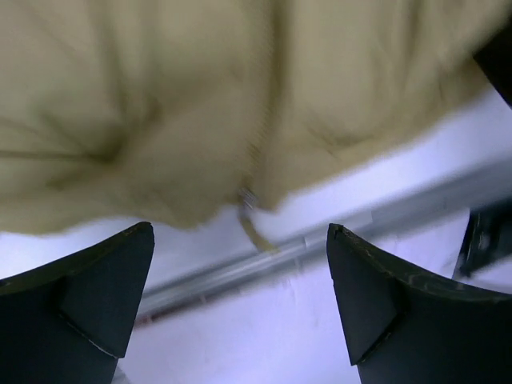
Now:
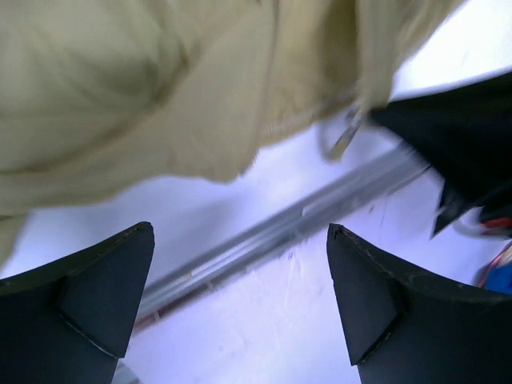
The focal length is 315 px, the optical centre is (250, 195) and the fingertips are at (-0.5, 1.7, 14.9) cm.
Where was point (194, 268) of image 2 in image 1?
[189, 282]
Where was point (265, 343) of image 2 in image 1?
[257, 358]
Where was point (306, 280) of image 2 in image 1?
[301, 309]
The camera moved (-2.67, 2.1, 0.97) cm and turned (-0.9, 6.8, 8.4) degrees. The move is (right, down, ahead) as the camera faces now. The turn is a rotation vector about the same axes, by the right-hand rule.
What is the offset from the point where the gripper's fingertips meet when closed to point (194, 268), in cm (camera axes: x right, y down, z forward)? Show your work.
Same point in image 1: (189, 282)
Lens distortion: small
With the camera's turn undone = (189, 282) rotated by (0.9, -6.8, -8.4) degrees = (163, 290)
Disparity in x = 163 − 194 = -31 px
Pixels from centre = 163 − 250 = -87 px
Depth = (focal length × move right − pixels from centre × move ahead) ÷ disparity = (315 × (-2.67) − (-87) × 0.97) ÷ (-31) = (-841.05 − (-84.39)) ÷ (-31) = -756.66 ÷ (-31) = 24.4 cm
Right of the camera = (x − centre x) × depth ÷ focal length = (194 − 250) × 24.4 ÷ 315 = -4.3 cm
Down from the camera = (y − centre y) × depth ÷ focal length = (268 − 195) × 24.4 ÷ 315 = 5.7 cm
From the fingertips = (right, down, depth) − fingertips = (-4.3, 5.7, 24.4) − (-0.5, 1.7, 14.9) = (-3.8, 4.0, 9.5) cm
Is that point where the fingertips would close? no
